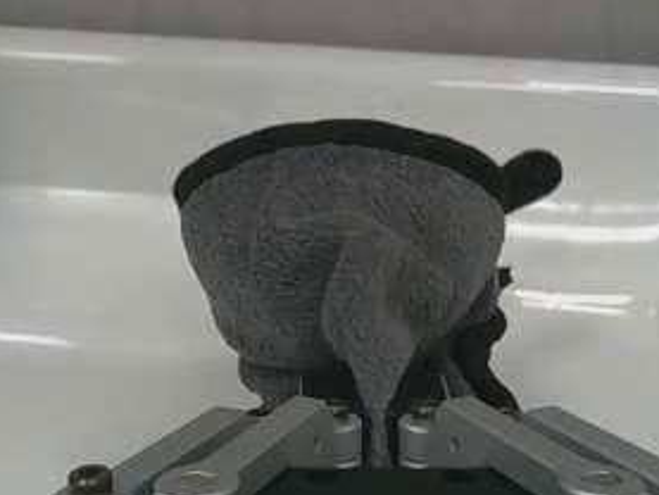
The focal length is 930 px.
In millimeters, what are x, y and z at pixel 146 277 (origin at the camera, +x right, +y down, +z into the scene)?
(-75, 12, 383)

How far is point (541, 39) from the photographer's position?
41.0cm

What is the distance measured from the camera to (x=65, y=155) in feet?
1.345

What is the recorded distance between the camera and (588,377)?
350mm

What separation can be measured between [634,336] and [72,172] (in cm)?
24.8

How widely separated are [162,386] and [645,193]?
0.214 metres

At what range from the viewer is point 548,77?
39.5cm

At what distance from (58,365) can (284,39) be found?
0.170m

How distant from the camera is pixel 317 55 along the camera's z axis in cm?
39.2

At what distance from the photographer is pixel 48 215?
40.7 centimetres

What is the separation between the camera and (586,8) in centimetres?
40.0

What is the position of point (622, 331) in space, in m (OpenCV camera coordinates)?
(0.115, 0.033, 0.370)

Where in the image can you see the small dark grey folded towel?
(346,251)

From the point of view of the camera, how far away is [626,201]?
0.394m

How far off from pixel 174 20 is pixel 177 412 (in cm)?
17.1
